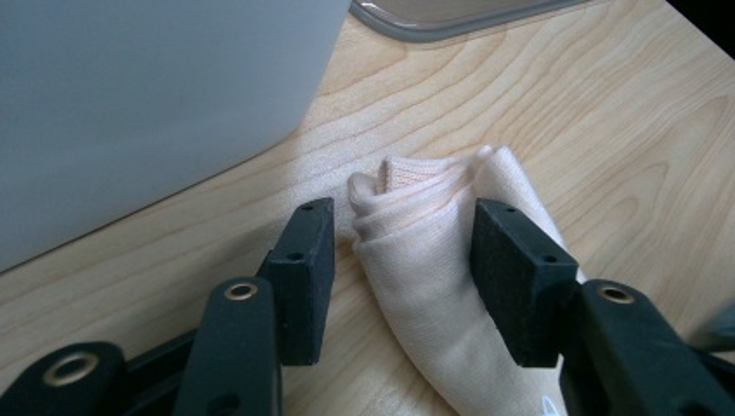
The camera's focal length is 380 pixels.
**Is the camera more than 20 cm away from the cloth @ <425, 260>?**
no

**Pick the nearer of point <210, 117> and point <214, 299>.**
point <214, 299>

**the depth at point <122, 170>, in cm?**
roughly 8.2 cm

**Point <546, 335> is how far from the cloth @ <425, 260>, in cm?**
roughly 3.2 cm

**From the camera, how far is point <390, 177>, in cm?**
roughly 10.3 cm

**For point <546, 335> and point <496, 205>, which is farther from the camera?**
point <496, 205>

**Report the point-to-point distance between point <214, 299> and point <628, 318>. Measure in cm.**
roughly 6.7 cm

